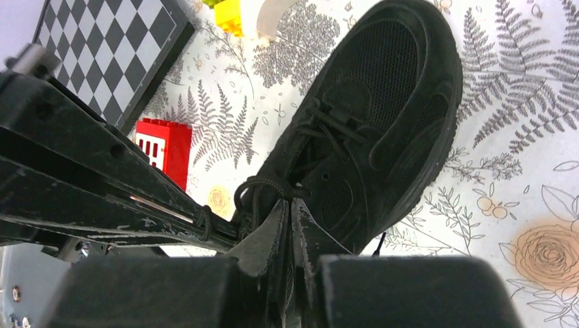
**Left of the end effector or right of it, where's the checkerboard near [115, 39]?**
Pretty sure it's left.

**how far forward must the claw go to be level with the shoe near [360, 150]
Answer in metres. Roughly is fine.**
Something like 0.04 metres.

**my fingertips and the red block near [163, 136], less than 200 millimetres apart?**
No

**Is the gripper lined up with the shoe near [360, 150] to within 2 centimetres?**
No

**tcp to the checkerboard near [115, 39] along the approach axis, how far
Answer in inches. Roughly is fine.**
The checkerboard near [115, 39] is 12 inches ahead.

